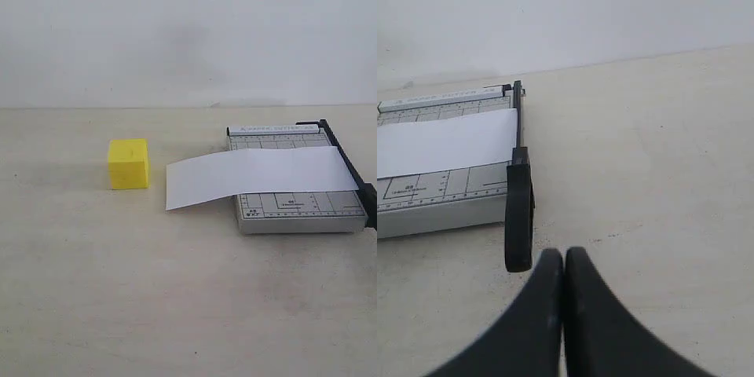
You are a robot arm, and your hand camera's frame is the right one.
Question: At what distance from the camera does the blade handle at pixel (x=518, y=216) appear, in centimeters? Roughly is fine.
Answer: 28

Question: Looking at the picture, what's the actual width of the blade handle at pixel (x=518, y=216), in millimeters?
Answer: 20

